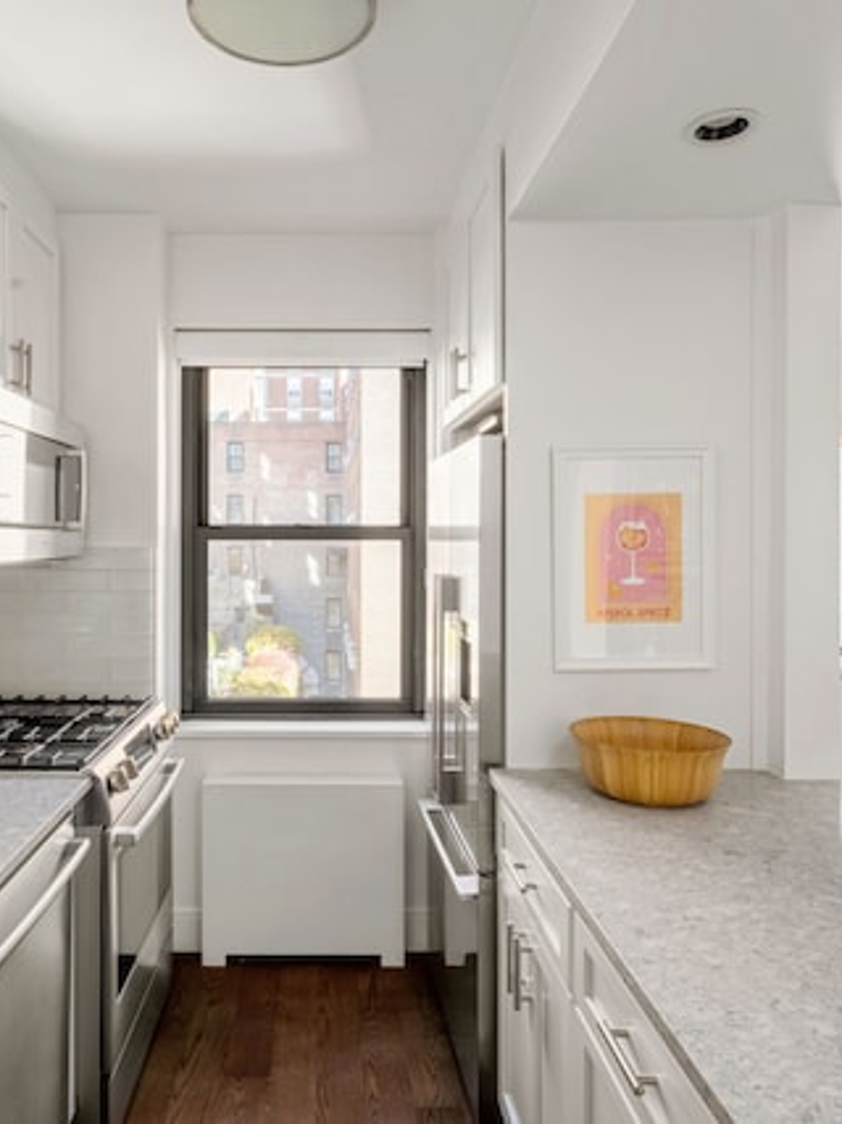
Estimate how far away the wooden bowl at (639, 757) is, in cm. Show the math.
Endpoints: (569, 731), (730, 747)
Real size ≈ 33.7 cm
Apparent size = √((730 − 569)² + (747 − 731)²) = 162 px
Focal length ≈ 900 px
Depth = focal length × real size ÷ apparent size = 900 × 33.7 ÷ 162 = 187.2 cm
